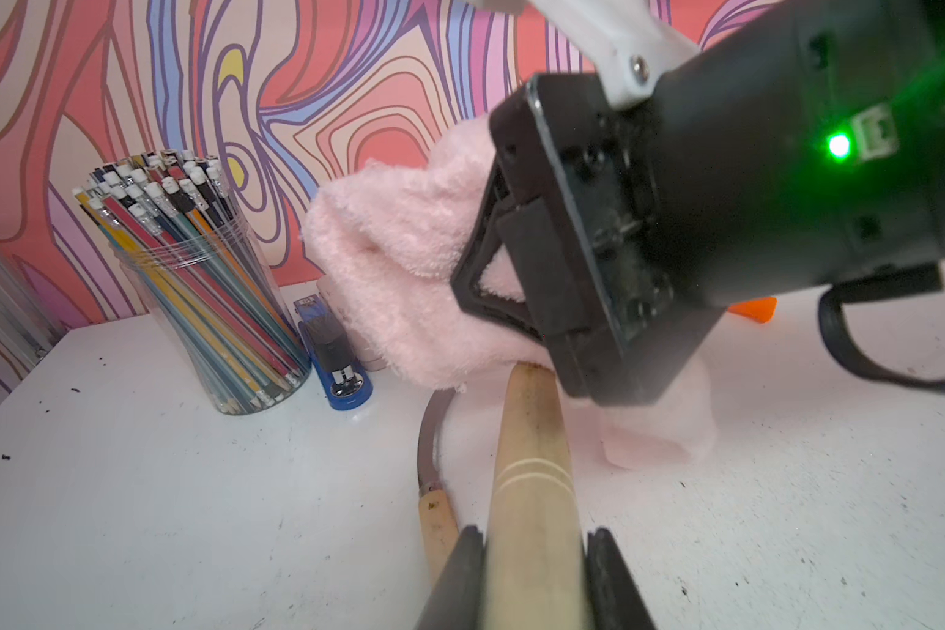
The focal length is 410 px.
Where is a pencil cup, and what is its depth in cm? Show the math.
Pixel: (205, 283)
Edges: (171, 217), (266, 407)
Apparent span = √((266 − 171)² + (407 − 217)²) = 212 px
Actual span ≈ 16.0 cm
Distance from the camera = focal length × actual span / apparent span = 410 × 16.0 / 212 = 30.9 cm
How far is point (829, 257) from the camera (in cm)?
7.9
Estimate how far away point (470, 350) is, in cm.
16.8
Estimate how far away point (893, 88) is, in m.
0.06
